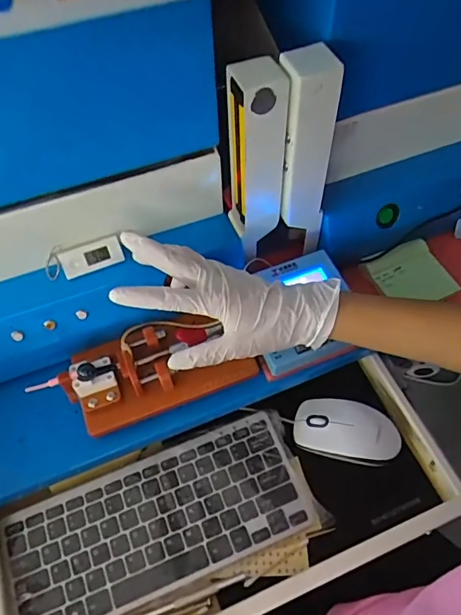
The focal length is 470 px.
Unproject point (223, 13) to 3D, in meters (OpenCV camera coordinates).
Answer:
(-0.008, -0.345, 0.554)

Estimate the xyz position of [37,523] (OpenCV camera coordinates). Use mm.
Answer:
(-183, 206, 450)

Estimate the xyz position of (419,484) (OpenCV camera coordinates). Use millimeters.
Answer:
(187, 176, 469)

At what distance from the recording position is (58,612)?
0.418m

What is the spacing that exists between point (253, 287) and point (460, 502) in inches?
10.60

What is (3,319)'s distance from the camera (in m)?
0.419

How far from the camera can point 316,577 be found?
40.1 cm

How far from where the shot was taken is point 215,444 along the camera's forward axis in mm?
482

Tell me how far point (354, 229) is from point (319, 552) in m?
0.314

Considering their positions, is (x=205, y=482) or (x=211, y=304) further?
(x=205, y=482)

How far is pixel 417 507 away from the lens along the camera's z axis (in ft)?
1.503

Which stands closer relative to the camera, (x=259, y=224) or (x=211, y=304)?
(x=211, y=304)

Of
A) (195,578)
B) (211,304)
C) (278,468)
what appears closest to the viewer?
(211,304)

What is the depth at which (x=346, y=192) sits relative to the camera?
48.2cm

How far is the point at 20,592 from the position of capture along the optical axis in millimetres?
426

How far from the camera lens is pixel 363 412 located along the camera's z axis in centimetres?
48.3

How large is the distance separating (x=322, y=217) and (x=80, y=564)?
398mm

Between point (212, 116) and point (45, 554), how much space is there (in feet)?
1.370

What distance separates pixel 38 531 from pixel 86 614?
8.6cm

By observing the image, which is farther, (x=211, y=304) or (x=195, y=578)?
(x=195, y=578)

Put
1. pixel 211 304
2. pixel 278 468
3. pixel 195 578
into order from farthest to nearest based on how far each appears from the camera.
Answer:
pixel 278 468, pixel 195 578, pixel 211 304

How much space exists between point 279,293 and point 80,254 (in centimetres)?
18.5

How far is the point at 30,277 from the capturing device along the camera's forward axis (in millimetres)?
441
